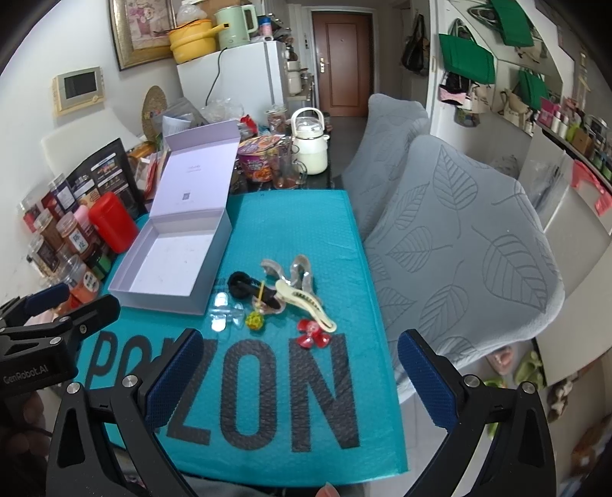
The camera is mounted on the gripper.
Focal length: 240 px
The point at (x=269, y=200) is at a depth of twenty-two inches.
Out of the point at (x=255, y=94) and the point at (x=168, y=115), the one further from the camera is the point at (x=255, y=94).
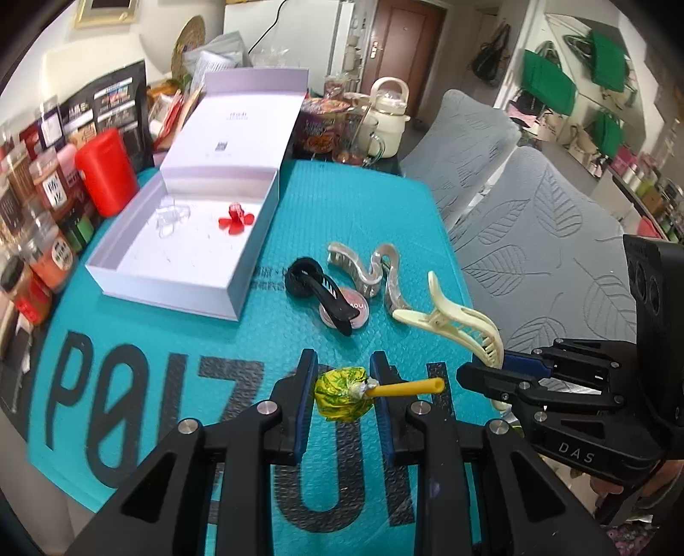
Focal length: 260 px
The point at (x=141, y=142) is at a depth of fourteen inches.
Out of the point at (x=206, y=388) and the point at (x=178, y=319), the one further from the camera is the point at (x=178, y=319).
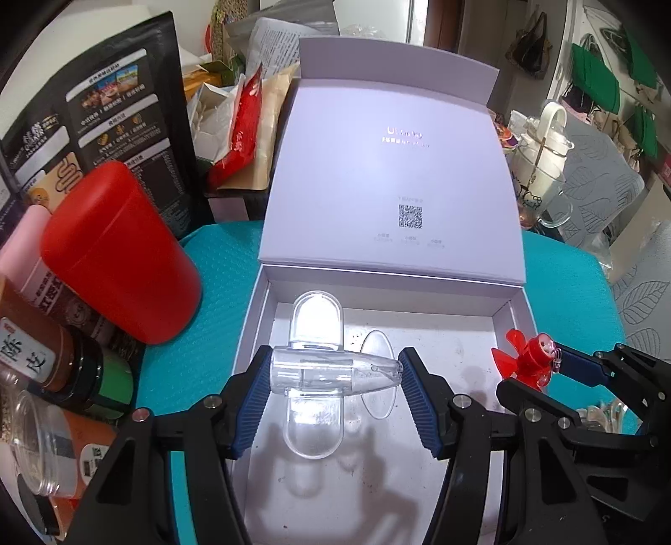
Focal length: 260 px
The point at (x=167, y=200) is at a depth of eight inches.
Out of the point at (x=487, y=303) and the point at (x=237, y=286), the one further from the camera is the point at (x=237, y=286).
